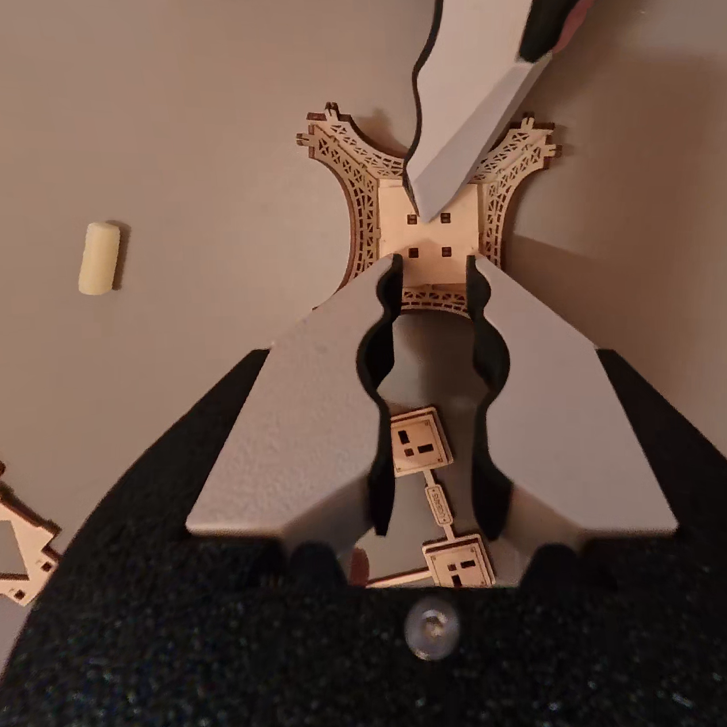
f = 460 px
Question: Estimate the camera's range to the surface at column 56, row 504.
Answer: Around 233 mm.

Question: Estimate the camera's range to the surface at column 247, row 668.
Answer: Around 54 mm.

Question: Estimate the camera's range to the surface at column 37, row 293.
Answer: Around 198 mm.

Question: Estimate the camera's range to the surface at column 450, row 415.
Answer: Around 180 mm.

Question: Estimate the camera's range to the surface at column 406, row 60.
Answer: Around 139 mm.

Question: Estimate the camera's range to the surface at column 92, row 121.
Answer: Around 169 mm.

